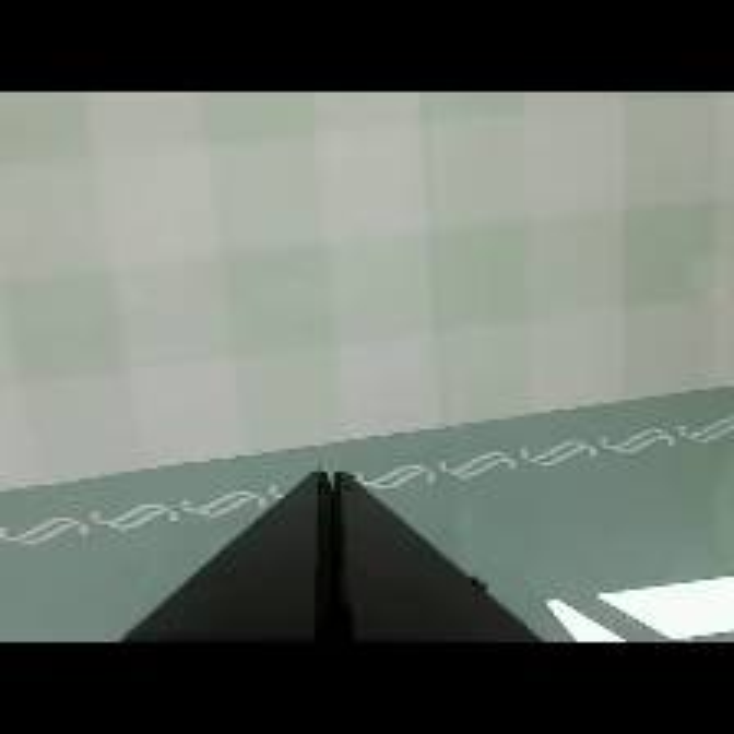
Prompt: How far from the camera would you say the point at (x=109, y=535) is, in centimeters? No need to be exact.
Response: About 31 centimeters.

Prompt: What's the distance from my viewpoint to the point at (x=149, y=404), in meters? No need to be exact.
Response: About 0.30 meters.

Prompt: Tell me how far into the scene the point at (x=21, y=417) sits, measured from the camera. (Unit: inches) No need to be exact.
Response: About 12 inches.

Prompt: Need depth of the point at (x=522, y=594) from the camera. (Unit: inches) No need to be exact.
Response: About 13 inches.

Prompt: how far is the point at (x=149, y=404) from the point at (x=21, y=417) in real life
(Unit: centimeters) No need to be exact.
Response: About 5 centimeters.

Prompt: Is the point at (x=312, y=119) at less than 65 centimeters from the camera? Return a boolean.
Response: True

